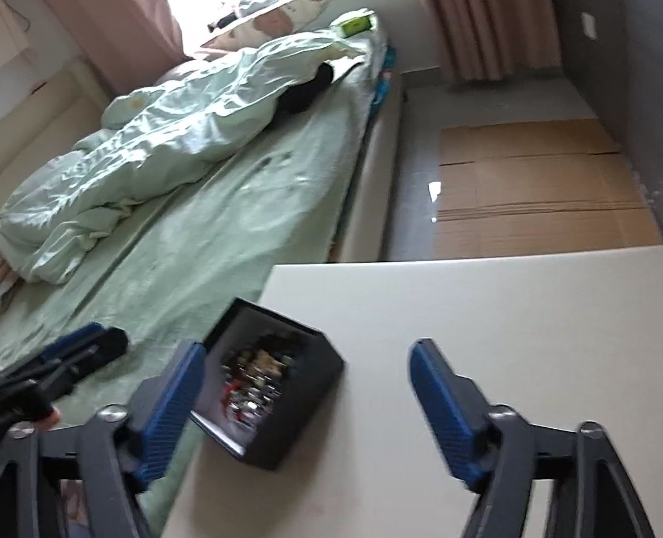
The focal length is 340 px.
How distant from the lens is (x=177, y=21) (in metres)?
1.33

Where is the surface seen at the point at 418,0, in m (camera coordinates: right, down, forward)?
(0.422, -1.193, 1.160)

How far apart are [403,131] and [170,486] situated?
4.614 ft

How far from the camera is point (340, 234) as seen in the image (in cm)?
64.9

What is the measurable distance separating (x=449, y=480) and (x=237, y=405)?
6.98 inches

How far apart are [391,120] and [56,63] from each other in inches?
91.03

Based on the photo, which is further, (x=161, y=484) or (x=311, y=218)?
(x=311, y=218)

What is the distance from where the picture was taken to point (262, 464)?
22.6 cm

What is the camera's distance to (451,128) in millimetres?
1221

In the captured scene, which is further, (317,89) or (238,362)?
(317,89)

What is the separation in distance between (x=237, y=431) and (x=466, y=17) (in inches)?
61.26

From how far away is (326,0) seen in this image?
124.9cm

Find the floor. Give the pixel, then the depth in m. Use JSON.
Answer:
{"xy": [414, 193], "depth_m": 1.072}

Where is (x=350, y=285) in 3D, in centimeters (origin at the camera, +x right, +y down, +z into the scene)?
(1.9, 1.7, 34.4)

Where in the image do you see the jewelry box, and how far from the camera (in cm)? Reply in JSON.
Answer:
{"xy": [306, 406], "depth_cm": 25.5}

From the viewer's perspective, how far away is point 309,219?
0.50 m

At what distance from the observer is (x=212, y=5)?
1.87 metres

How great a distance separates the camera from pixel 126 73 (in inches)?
64.52

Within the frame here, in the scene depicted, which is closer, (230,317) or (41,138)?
(230,317)
